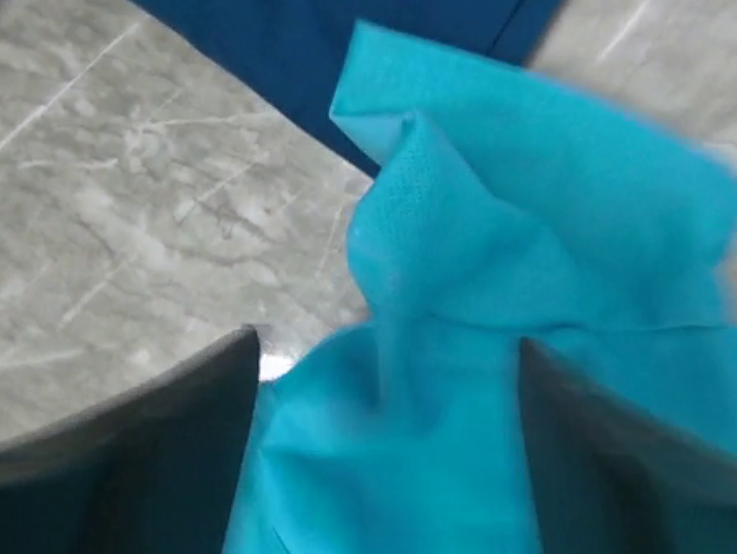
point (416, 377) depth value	0.220 m
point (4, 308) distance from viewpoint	0.287 m
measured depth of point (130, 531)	0.087 m
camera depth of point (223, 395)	0.125 m
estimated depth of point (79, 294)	0.279 m
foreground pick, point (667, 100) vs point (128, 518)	point (128, 518)
